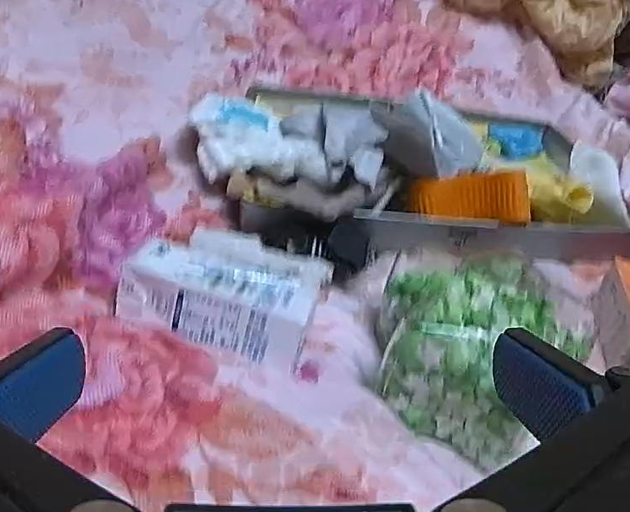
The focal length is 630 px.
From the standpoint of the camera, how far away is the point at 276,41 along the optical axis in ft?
2.414

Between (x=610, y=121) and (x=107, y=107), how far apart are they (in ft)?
1.915

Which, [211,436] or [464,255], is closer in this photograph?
[211,436]

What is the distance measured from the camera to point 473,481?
31.8 cm

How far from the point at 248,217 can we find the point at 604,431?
0.387 metres

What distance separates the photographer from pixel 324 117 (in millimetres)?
513

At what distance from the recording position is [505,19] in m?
0.841

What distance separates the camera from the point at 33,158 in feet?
1.265

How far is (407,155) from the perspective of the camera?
1.573 ft

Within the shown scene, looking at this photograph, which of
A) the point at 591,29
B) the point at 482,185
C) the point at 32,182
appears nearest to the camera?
the point at 32,182

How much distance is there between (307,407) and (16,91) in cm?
30.6

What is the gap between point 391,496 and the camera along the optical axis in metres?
0.280

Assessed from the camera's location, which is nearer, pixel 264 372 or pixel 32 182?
pixel 264 372

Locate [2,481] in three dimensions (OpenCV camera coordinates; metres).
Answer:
(-0.037, 0.028, 0.067)

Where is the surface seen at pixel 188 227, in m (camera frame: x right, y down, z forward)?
(-0.090, -0.020, 0.447)

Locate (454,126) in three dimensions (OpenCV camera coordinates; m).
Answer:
(0.117, -0.106, 0.512)

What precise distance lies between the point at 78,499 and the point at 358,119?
17.80 inches

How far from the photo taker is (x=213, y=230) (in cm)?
44.5

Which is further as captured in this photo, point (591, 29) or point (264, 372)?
point (591, 29)

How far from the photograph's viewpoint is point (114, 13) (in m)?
0.635

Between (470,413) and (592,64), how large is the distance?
0.720m

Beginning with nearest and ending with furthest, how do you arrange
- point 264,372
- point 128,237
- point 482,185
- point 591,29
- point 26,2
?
point 264,372 → point 128,237 → point 482,185 → point 26,2 → point 591,29

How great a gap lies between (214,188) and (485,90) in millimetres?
437
